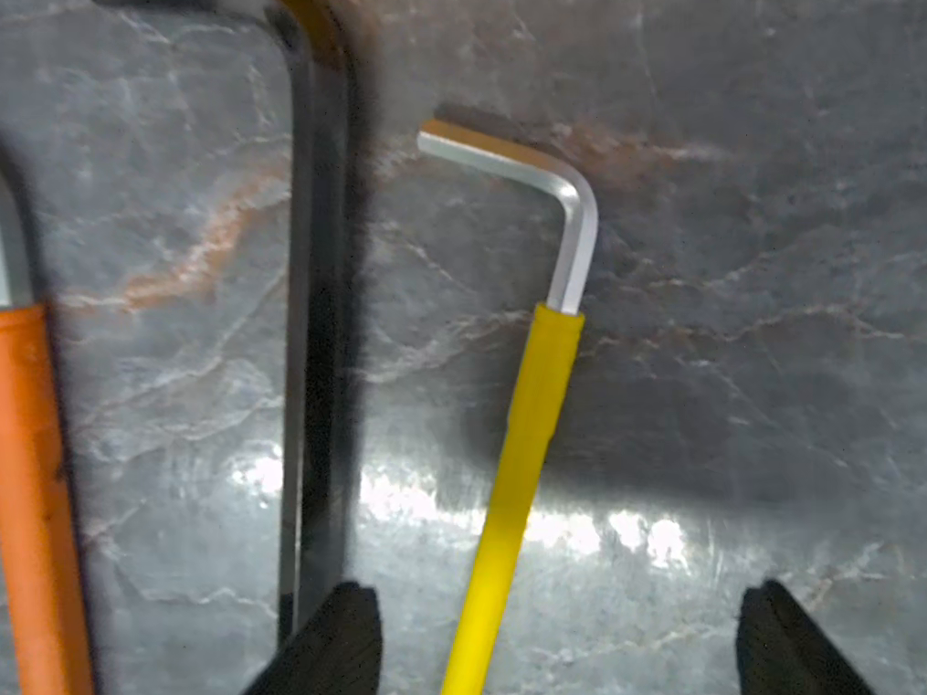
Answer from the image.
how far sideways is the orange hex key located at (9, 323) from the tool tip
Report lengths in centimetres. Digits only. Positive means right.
-10.3

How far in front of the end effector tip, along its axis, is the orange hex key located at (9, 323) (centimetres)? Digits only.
3.8

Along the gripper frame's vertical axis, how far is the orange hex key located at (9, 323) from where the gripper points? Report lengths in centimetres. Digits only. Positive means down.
-2.8

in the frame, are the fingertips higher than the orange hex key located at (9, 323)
no

